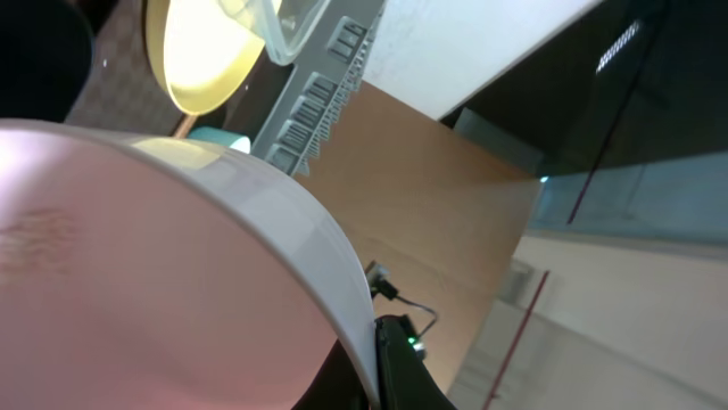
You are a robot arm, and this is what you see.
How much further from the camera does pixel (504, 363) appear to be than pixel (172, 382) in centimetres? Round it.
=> roughly 322 cm
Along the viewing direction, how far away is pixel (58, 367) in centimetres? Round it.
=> roughly 12 cm
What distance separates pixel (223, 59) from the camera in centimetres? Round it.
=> roughly 35 cm
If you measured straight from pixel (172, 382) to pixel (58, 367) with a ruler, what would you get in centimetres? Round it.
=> roughly 4 cm
